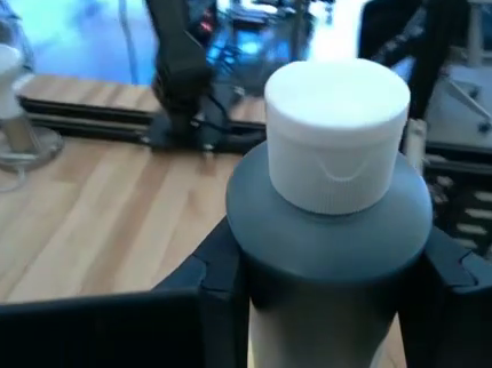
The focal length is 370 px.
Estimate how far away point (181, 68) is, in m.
0.543
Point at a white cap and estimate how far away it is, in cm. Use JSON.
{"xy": [336, 100], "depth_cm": 6.9}
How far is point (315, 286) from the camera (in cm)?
7.2
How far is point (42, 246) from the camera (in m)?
0.483
